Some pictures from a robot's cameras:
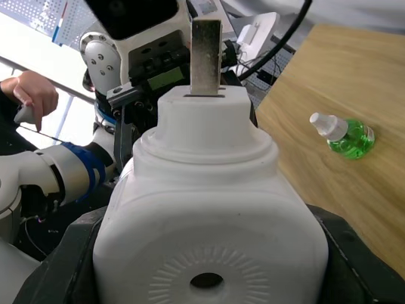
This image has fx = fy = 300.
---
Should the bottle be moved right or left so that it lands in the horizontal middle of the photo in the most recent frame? Left.
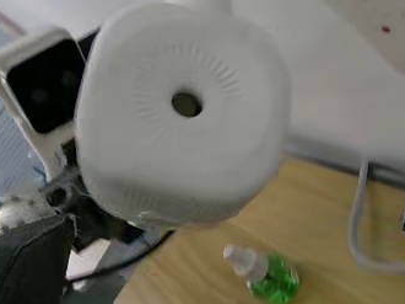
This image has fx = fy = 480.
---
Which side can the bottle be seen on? Right.
